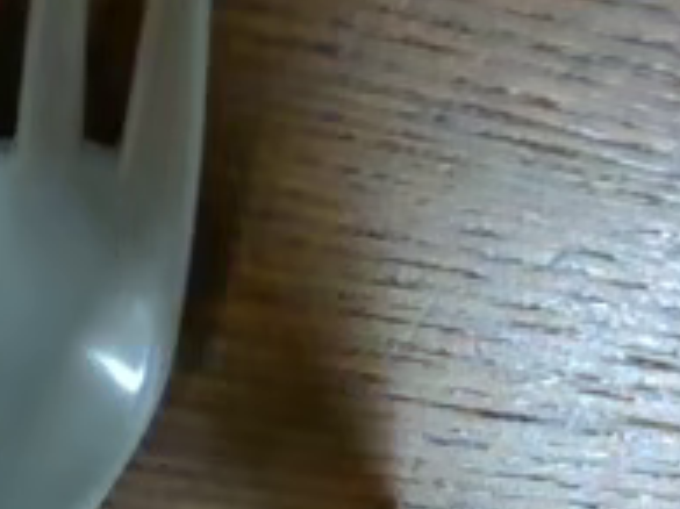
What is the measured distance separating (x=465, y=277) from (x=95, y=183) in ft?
0.091

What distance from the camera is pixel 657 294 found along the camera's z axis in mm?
85

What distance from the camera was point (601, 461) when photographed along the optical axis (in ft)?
0.312

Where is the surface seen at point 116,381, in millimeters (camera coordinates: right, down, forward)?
(-15, 8, 74)

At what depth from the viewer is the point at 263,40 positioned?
6.8 centimetres

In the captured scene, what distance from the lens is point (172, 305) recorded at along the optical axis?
2.95 inches

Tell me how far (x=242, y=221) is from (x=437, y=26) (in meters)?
0.018

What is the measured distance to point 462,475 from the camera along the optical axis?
0.308ft

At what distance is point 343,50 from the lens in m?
0.070

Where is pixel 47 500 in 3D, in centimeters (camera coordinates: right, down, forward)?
(-2.1, 1.7, 7.8)

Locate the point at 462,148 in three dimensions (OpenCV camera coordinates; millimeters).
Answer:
(7, -7, 75)

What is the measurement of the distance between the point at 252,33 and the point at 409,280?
22mm

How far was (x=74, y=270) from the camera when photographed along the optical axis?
0.069m

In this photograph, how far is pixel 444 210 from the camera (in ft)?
0.255

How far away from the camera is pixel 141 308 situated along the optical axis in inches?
2.85
